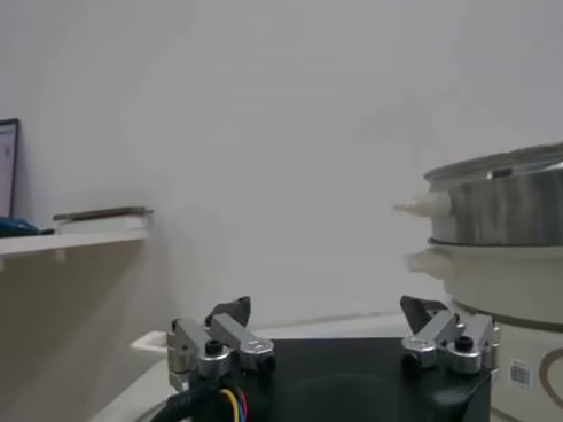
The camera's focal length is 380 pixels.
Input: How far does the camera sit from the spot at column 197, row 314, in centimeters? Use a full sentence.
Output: The spot at column 197, row 314 is at a depth of 75.2 centimeters.
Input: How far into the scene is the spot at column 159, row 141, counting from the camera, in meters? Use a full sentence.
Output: Looking through the camera, the spot at column 159, row 141 is about 0.755 meters away.
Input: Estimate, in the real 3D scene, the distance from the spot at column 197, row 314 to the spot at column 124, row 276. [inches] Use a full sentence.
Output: As the crow flies, the spot at column 197, row 314 to the spot at column 124, row 276 is 6.6 inches.
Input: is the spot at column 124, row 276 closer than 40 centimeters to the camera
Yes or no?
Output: no
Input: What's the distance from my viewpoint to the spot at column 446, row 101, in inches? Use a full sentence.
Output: From where the picture was taken, the spot at column 446, row 101 is about 26.3 inches away.
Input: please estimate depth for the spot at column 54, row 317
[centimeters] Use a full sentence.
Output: The spot at column 54, row 317 appears at a camera distance of 79.2 centimeters.
